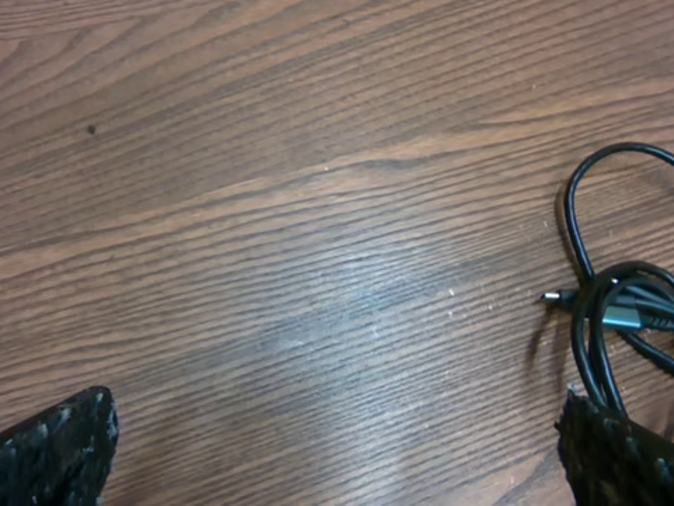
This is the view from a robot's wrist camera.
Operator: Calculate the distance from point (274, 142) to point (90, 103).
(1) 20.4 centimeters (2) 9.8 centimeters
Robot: 2
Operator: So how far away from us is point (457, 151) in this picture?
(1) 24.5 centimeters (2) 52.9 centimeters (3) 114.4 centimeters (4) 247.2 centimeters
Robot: 1
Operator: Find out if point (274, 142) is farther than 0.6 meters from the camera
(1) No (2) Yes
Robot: 1
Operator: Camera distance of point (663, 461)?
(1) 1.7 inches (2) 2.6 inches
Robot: 2
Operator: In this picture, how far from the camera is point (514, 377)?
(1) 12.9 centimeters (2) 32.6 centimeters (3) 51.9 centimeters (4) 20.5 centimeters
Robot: 4
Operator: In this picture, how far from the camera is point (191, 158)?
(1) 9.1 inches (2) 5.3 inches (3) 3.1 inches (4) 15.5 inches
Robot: 1
